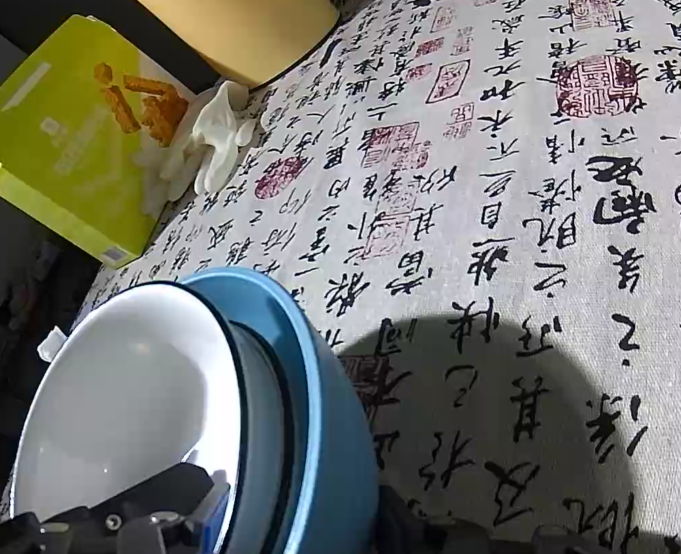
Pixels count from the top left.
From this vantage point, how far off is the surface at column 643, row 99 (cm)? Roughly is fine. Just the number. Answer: 20
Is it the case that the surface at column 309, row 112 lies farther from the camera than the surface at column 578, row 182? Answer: Yes.
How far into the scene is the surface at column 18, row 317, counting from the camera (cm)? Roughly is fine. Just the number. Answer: 166
